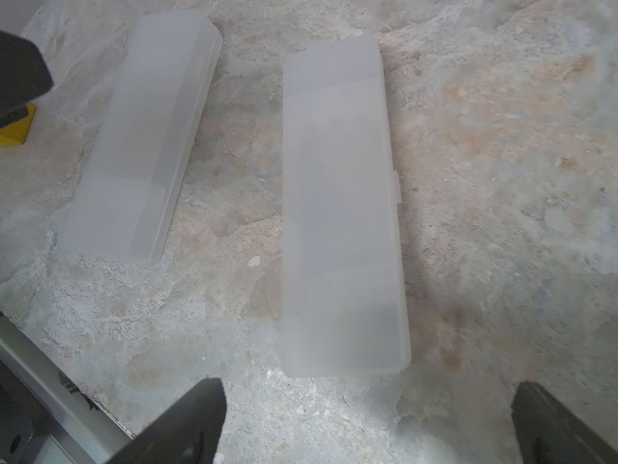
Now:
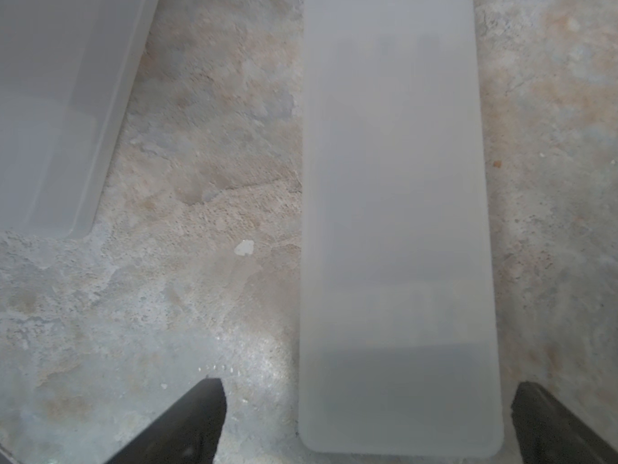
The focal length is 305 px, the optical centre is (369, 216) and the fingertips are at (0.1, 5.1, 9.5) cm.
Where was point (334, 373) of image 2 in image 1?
[306, 333]
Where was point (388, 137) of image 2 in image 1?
[339, 179]
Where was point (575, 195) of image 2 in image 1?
[469, 204]
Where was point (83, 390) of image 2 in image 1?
[153, 365]
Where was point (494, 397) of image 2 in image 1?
[400, 333]
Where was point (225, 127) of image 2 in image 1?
[242, 184]
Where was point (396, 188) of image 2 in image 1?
[344, 211]
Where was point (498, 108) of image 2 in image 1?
[415, 152]
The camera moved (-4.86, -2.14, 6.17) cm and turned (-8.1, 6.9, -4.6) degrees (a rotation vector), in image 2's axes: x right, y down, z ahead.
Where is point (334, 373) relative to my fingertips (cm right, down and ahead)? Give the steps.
Match in image 1: (306, 333)
Lens distortion: small
Without the rotation = (306, 333) rotated by (8.1, -6.9, 4.6) degrees = (263, 282)
Disparity in y = 282 - 373 = -91 px
Pixels from centre = 282 - 216 = 66 px
Depth = (focal length * move down - pixels from centre * move ahead) / disparity = (305 * (-2.14) - 66 * 6.17) / (-91) = (-652.7 - 407.22) / (-91) = -1059.92 / (-91) = 11.6 cm
Right of the camera ≈ -1.3 cm
Down from the camera ≈ 5.6 cm
Offset = (right, down, depth) - fingertips = (-1.3, 5.6, 11.6) - (0.1, 5.1, 9.5) = (-1.4, 0.5, 2.1) cm
Between the fingers? no
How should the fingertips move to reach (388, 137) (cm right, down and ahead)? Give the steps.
Match in image 1: (339, 179)
Lens distortion: small
Without the rotation = (339, 179) rotated by (8.1, -6.9, 4.6) degrees = (305, 129)
Disparity in x = 305 - 388 = -83 px
Pixels from centre = 305 - 369 = -64 px
Depth = (focal length * move right - pixels from centre * move ahead) / disparity = (305 * (-4.86) - (-64) * 6.17) / (-83) = (-1482.3 - (-394.88)) / (-83) = -1087.42 / (-83) = 13.1 cm
Right of the camera ≈ 0.8 cm
Down from the camera ≈ -3.1 cm
Offset = (right, down, depth) - fingertips = (0.8, -3.1, 13.1) - (0.1, 5.1, 9.5) = (0.7, -8.2, 3.6) cm
Between the fingers? no
